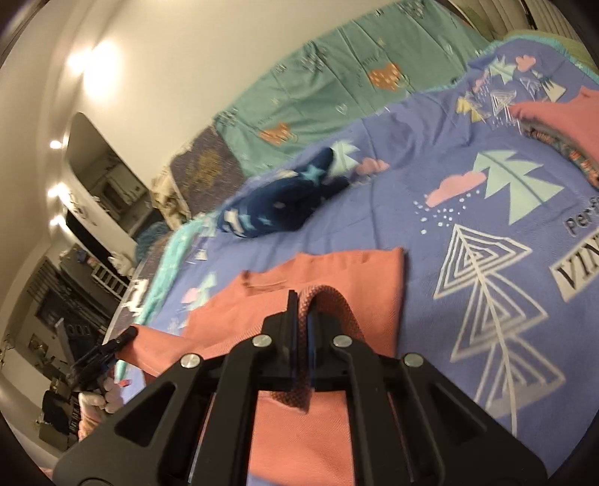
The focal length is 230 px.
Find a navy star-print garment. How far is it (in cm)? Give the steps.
Position in the image: (281, 205)
Opposite edges: (270, 182), (299, 228)
Apparent size = sqrt((299 - 270)^2 + (228 - 182)^2) = 54 px
Real size ≈ 9.9 cm
Depth = focal length * real size / apparent size = 230 * 9.9 / 54 = 42.2 cm
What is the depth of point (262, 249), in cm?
43.8
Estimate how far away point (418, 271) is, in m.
0.207
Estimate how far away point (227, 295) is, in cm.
39.4
